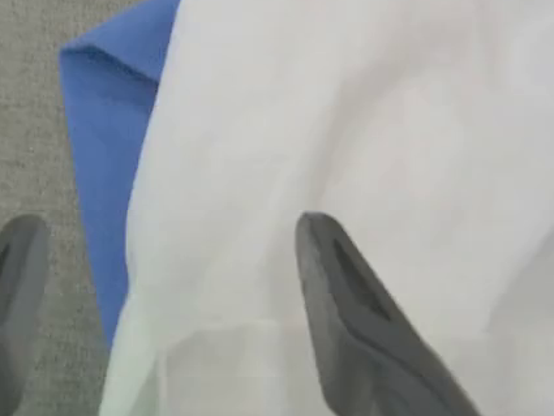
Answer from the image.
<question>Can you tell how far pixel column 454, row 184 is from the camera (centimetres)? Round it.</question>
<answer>18</answer>
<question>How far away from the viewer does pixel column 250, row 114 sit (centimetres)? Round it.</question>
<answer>16</answer>
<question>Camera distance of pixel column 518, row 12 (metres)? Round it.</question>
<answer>0.22</answer>
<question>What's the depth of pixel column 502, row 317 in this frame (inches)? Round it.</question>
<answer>7</answer>
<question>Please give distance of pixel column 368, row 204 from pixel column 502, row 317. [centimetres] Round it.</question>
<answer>4</answer>
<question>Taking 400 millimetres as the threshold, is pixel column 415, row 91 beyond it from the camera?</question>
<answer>no</answer>
